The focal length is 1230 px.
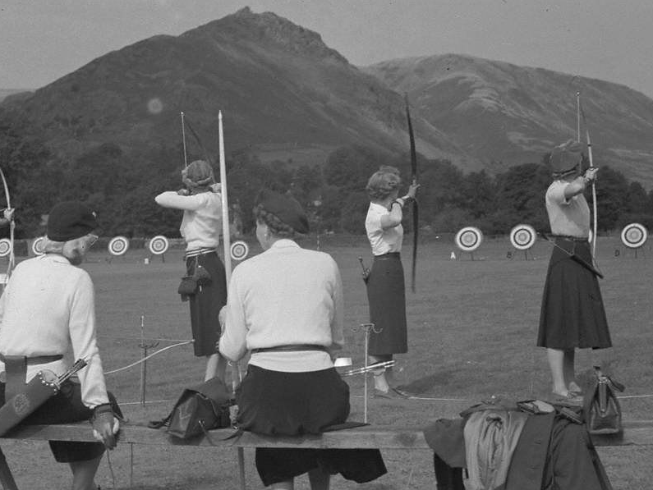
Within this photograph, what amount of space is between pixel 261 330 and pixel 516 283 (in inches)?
981

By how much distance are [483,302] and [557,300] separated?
49.5 feet

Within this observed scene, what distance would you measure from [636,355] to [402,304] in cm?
386

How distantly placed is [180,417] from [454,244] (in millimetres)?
48121

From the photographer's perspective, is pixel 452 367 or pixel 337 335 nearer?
pixel 337 335

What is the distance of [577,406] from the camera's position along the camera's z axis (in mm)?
5617

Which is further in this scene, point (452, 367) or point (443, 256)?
point (443, 256)

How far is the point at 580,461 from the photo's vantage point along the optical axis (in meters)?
5.35

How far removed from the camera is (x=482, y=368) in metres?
13.0

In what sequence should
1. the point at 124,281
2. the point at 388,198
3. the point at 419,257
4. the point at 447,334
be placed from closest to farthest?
the point at 388,198, the point at 447,334, the point at 124,281, the point at 419,257

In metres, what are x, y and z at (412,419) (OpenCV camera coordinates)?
(0.66, 1.34, 9.39)

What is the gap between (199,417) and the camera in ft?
19.1

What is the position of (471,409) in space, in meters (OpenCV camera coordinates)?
(0.66, 0.75, 5.60)

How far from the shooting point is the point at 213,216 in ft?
31.4

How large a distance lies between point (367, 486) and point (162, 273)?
36.6 metres

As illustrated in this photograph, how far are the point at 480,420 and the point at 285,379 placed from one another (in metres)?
0.96

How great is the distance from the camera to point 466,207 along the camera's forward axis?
197ft

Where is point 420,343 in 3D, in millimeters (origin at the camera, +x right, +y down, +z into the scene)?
(1223, 1277, 15928)

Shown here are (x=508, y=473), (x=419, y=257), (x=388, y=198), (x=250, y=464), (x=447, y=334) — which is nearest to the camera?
(x=508, y=473)

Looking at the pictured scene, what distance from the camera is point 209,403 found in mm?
5901

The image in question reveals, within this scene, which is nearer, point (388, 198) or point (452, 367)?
point (388, 198)

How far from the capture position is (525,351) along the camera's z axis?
14462 mm

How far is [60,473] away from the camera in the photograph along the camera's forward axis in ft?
26.2
